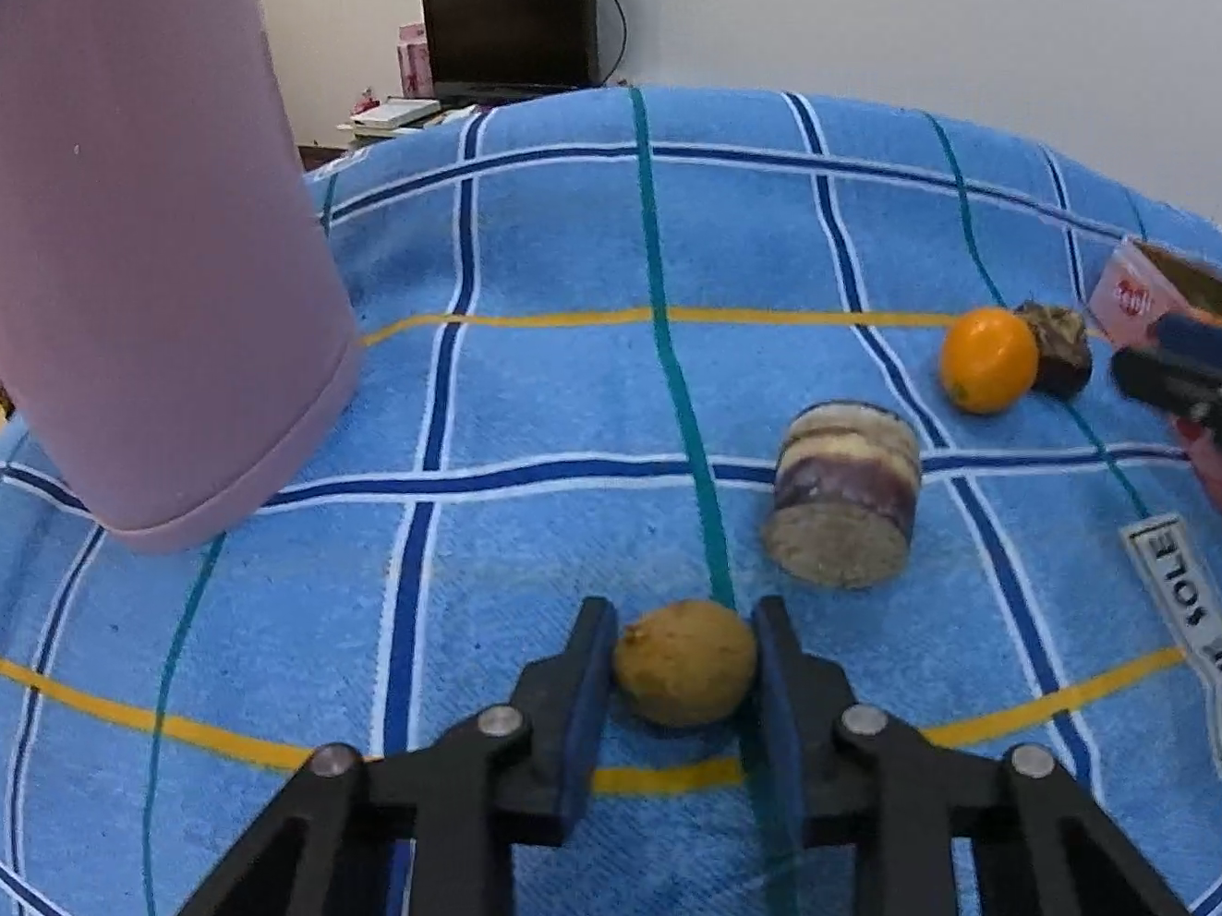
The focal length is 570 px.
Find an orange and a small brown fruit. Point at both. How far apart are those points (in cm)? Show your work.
Orange: at (987, 358), depth: about 16.8 cm
Small brown fruit: at (685, 660), depth: about 10.1 cm
Gap in the image plane: about 12.6 cm
Depth gap = 16.8 - 10.1 = 6.7 cm
Total distance = sqrt(gap in the image plane^2 + depth gap^2) = sqrt(12.6^2 + 6.7^2) = 14.3 cm
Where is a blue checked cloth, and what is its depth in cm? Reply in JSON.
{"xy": [551, 257], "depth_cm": 20.8}
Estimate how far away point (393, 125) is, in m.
1.479
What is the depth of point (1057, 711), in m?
0.111
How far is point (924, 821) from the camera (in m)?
0.056
